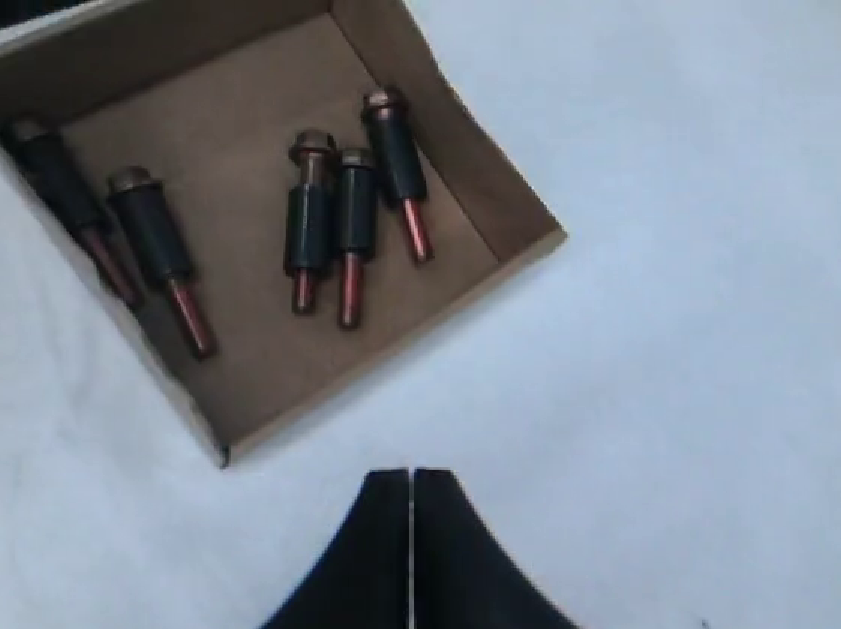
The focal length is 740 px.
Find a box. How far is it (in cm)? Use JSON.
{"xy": [197, 90], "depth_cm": 30.5}
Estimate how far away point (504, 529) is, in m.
0.31
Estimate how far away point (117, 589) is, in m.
0.26
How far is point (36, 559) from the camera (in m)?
0.26
